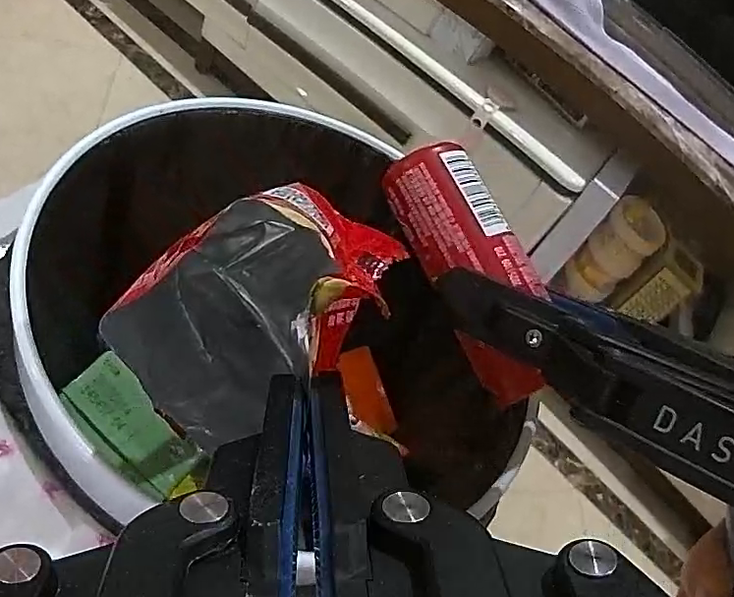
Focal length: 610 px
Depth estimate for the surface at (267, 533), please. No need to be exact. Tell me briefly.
I'd say 8 cm.
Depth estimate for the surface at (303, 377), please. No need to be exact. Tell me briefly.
I'd say 12 cm.
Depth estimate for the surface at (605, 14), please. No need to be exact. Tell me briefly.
I'd say 77 cm.
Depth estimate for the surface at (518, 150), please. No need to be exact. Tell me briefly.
I'd say 82 cm.
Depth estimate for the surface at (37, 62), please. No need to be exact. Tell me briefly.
I'd say 96 cm.
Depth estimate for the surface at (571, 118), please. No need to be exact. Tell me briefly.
I'd say 82 cm.
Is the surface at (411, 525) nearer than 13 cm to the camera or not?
yes
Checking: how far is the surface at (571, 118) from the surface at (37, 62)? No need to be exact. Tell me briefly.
The distance is about 95 cm.
